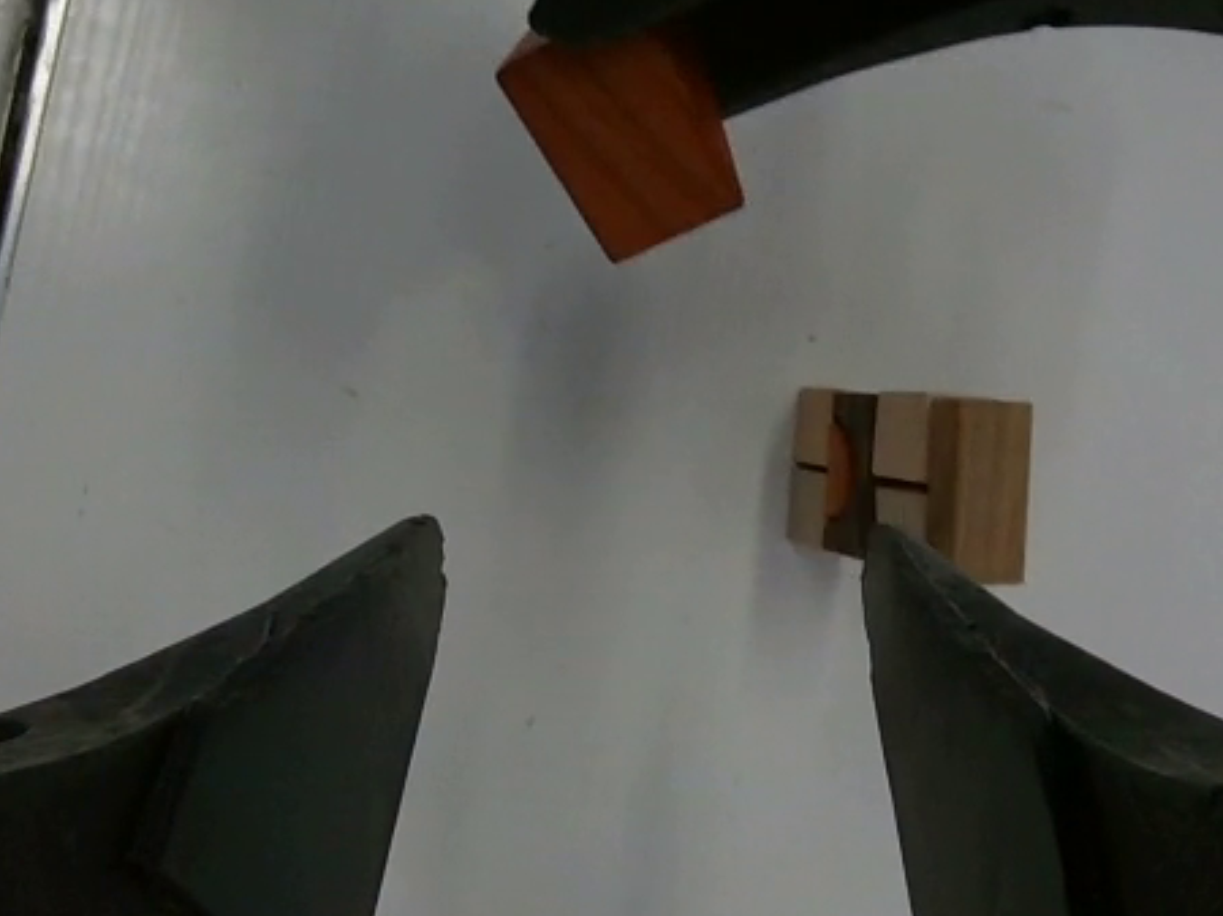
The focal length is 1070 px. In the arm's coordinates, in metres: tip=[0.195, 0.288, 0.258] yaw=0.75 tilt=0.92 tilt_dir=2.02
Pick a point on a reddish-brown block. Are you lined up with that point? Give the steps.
Reddish-brown block: at (626, 126)
Where the gripper would land, going straight down: (427, 455)
Offset right in the picture ~ 0.010 m
Offset up in the picture ~ 0.070 m
Picture right, in the arm's axes = (cos(yaw), sin(yaw)) = (cos(0.75), sin(0.75)) = (0.732, 0.682)
Picture up, in the arm's axes = (-sin(yaw), cos(yaw)) = (-0.682, 0.732)
Move = offset right * picture right + offset up * picture up = 0.010 * (0.732, 0.682) + 0.070 * (-0.682, 0.732) = (-0.040, 0.058) m
Goal = tip + move = (0.195, 0.288) + (-0.040, 0.058) = (0.155, 0.346) m
Distance to move = sqrt((-0.040)**2 + 0.058**2) = 0.070 m
Lined up (within 0.02 m)? 0.070 >= 0.02, so no
